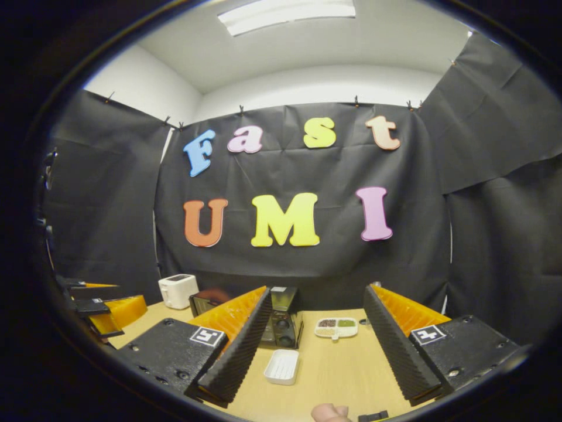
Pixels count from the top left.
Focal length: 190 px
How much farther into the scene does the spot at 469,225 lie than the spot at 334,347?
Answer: 3.1 in
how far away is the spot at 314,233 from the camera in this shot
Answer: 36.6 in
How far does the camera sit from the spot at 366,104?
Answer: 39.5 in
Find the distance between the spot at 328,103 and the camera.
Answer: 41.3 in
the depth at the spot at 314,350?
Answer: 17.2 in
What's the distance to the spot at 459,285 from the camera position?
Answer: 20.9 in
